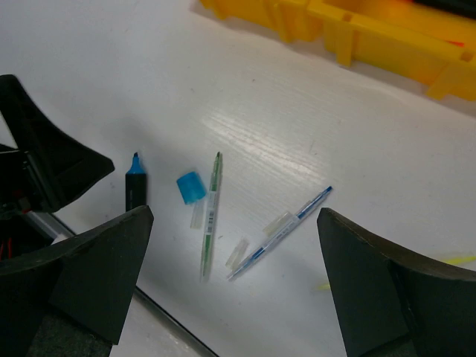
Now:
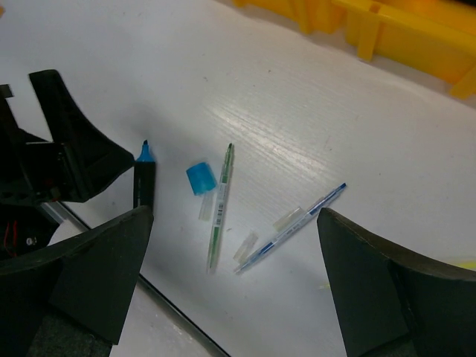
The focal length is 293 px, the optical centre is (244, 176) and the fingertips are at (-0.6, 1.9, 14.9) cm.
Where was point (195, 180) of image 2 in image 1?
[185, 189]
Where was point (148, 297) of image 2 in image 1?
[144, 308]
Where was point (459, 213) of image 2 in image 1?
[443, 210]
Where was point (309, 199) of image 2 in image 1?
[296, 203]
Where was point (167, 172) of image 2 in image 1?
[158, 183]
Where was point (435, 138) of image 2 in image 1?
[416, 139]
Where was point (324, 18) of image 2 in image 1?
[303, 27]
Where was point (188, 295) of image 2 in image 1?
[183, 305]
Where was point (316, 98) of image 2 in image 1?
[299, 104]
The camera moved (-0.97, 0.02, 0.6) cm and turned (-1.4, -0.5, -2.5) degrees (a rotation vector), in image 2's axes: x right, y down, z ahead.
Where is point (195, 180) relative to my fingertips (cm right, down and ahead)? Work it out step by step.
Match in image 1: (185, 189)
Lens distortion: small
Without the rotation = (185, 189) rotated by (1.4, 0.5, 2.5) degrees = (187, 179)
Shift in x = 187 - 195 = -8 px, too small to triangulate
Depth by eye ≈ 32.5 cm
Right of the camera = (x - centre x) × depth / focal length = (195 - 244) × 32.5 / 293 = -5.4 cm
Down from the camera = (y - centre y) × depth / focal length = (180 - 176) × 32.5 / 293 = 0.4 cm
Offset = (right, down, depth) - fingertips = (-5.4, 0.4, 32.5) - (-0.6, 1.9, 14.9) = (-4.8, -1.5, 17.6) cm
Between the fingers? no
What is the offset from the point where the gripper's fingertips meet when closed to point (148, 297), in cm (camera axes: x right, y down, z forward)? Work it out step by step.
Match in image 1: (144, 308)
Lens distortion: small
Without the rotation = (144, 308) rotated by (1.4, 0.5, 2.5) degrees = (142, 295)
Shift in x = 142 - 148 = -6 px, too small to triangulate
Depth by eye ≈ 33.8 cm
Right of the camera ≈ -11.2 cm
Down from the camera ≈ 14.1 cm
Offset = (right, down, depth) - fingertips = (-11.2, 14.1, 33.8) - (-0.6, 1.9, 14.9) = (-10.6, 12.2, 18.9) cm
Between the fingers? no
